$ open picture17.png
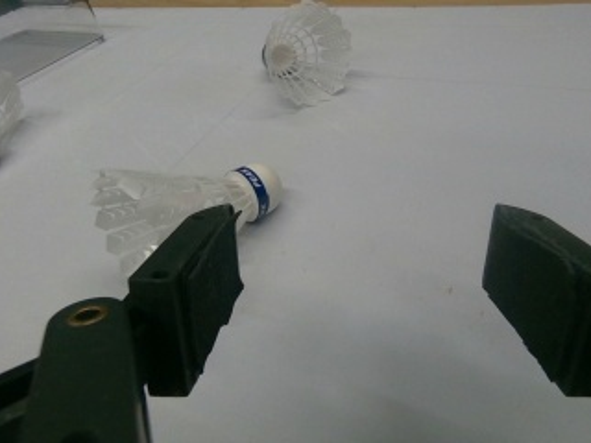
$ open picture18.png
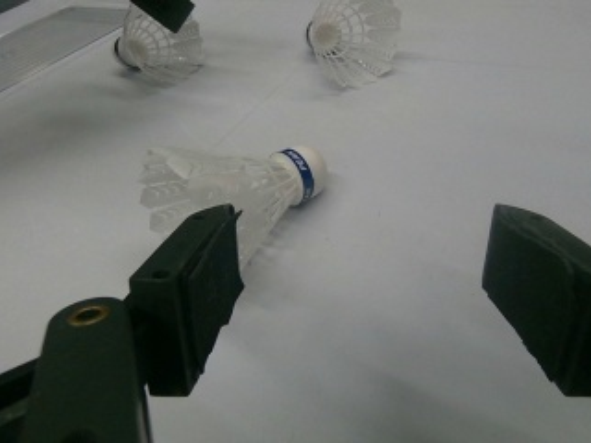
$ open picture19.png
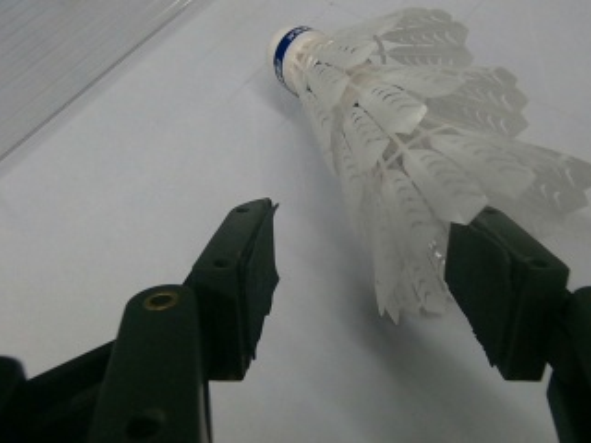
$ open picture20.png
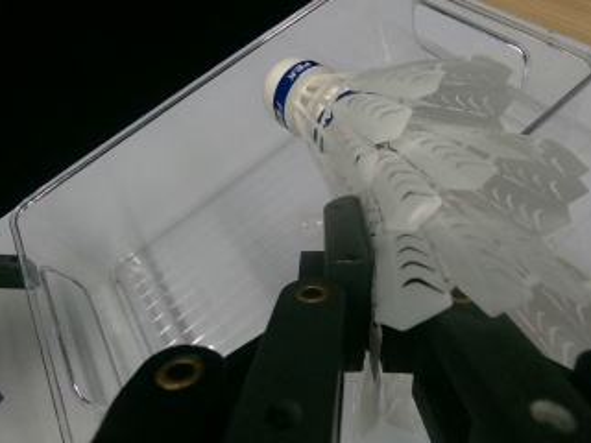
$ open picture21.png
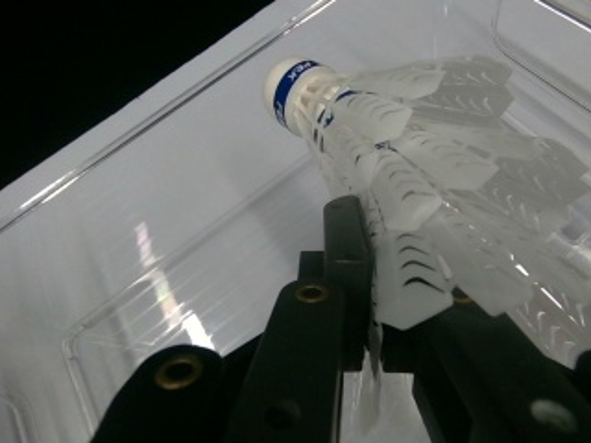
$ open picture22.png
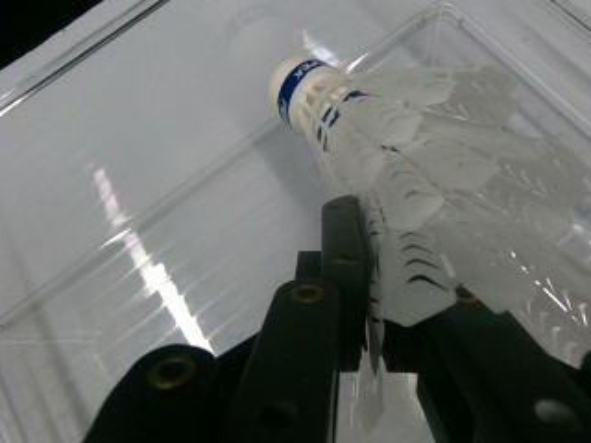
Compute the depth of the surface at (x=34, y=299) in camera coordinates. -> It's 0.183 m away.
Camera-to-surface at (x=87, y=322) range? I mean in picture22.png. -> Roughly 0.174 m from the viewpoint.
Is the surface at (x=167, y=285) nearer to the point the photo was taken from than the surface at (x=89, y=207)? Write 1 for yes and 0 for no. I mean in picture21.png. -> 1
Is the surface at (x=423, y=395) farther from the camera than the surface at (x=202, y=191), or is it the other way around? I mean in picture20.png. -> the surface at (x=202, y=191)
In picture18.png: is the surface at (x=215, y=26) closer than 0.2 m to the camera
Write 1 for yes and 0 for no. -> 0
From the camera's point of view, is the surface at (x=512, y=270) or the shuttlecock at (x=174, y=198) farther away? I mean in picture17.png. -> My answer is the shuttlecock at (x=174, y=198).
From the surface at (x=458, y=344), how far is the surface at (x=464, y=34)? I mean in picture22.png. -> Looks like 0.162 m.
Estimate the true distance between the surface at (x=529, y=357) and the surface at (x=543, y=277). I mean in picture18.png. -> Around 0.066 m.
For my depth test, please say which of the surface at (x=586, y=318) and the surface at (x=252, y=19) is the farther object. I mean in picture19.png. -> The surface at (x=252, y=19), I'd say.
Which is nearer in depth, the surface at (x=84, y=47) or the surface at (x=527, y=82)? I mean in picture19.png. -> Closer: the surface at (x=527, y=82)
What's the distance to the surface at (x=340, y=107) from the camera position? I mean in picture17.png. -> Estimated at 0.267 m.
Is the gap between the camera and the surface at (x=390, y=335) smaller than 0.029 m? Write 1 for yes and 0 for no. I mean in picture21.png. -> 0
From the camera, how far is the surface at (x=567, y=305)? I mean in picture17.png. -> That's 0.067 m.
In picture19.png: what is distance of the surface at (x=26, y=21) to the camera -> The camera is 0.238 m from the surface at (x=26, y=21).
